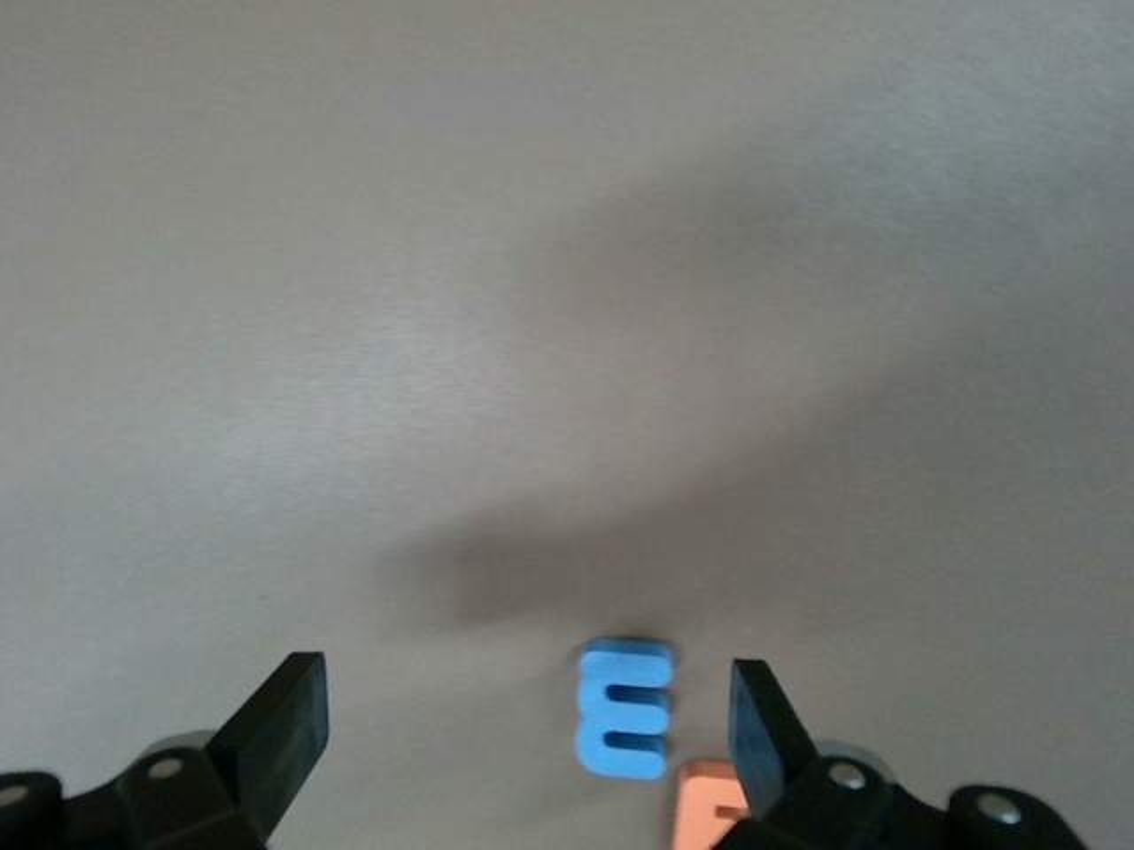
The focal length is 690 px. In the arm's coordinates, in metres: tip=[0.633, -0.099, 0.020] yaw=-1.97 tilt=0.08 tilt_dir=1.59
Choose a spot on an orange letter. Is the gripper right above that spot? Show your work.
Orange letter: pixel (707, 801)
Going straight down, the gripper lands at: (541, 646)
Gap right in the image: about 0.045 m
Gap up in the image: about -0.040 m
Image right, in the arm's axes = (cos(yaw), sin(yaw)) = (cos(-1.97), sin(-1.97)) = (-0.389, -0.921)
Image up, in the arm's axes = (-sin(yaw), cos(yaw)) = (0.921, -0.389)
Move = gap right * image right + gap up * image up = 0.045 * (-0.389, -0.921) + (-0.040) * (0.921, -0.389) = (-0.054, -0.026) m
Target = tip + move = (0.633, -0.099) + (-0.054, -0.026) = (0.579, -0.125) m
Distance to move = sqrt((-0.054)^2 + (-0.026)^2) = 0.060 m
Lined up (within 0.02 m)? 0.060 >= 0.02, so no
